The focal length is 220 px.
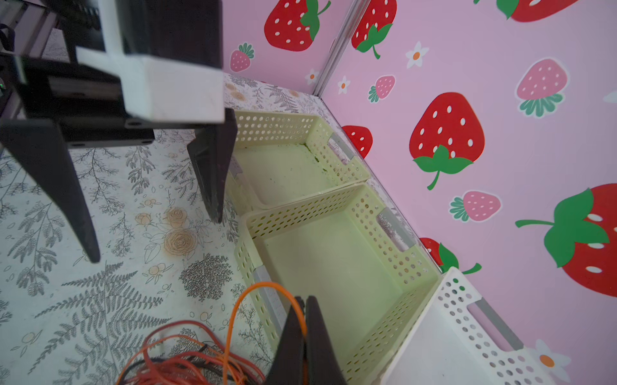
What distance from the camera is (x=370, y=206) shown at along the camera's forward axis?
445 millimetres

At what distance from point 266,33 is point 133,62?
0.733m

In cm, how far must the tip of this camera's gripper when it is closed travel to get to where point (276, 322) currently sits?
14.7

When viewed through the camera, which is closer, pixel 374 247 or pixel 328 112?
pixel 374 247

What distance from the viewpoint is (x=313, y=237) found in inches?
15.96

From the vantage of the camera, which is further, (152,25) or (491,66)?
(491,66)

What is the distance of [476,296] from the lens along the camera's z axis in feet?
1.263

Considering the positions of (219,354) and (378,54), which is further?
(378,54)

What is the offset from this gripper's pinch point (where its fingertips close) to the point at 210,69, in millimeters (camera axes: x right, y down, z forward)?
(-36, -94, -10)

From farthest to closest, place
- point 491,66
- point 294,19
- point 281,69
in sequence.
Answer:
point 281,69 > point 294,19 > point 491,66

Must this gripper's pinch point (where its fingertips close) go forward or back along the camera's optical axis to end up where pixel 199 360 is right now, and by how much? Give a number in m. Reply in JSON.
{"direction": "forward", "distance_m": 0.139}

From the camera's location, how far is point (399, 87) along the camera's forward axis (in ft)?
2.072

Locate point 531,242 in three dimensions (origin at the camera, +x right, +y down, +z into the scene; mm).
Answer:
(441, 101, 420)

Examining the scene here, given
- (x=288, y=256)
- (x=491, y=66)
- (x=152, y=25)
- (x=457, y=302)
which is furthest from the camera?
(x=491, y=66)

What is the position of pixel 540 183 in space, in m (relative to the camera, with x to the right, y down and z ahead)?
(0.447, -0.006, 0.409)

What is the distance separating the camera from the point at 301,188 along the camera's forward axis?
0.475m

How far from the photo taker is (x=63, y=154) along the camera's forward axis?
109mm

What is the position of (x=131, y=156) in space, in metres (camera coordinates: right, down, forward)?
(-0.278, -0.046, 0.347)

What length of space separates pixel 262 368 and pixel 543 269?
1.729 feet

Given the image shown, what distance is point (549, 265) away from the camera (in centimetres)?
40.2

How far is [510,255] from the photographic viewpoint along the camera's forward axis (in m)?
0.445

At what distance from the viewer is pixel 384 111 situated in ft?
2.204

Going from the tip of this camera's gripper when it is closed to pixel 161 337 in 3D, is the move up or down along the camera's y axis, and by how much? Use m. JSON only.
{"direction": "down", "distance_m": 0.102}

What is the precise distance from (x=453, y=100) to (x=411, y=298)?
44.2cm

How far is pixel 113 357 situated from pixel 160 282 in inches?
2.77

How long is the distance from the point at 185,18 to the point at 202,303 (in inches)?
11.21

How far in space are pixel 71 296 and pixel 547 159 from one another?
730 millimetres
